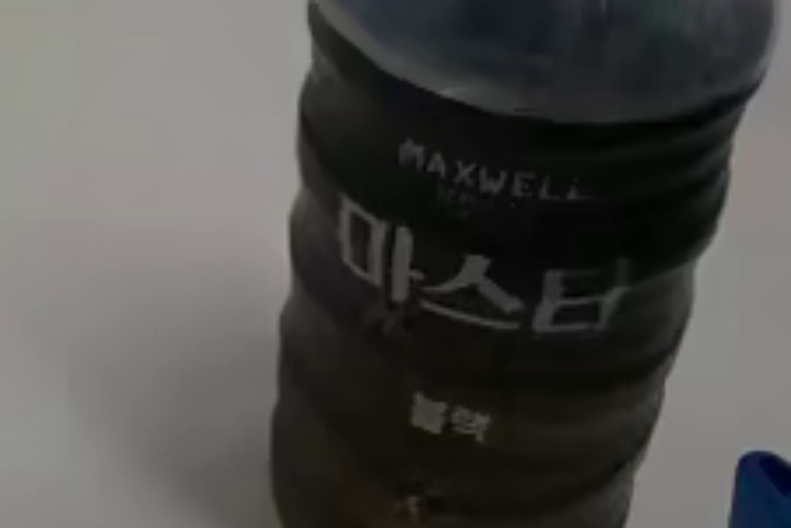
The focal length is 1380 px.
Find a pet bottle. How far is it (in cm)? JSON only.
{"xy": [523, 183], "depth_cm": 18.9}
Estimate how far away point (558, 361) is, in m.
0.209
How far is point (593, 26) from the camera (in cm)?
17.9
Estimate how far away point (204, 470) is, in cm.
28.3
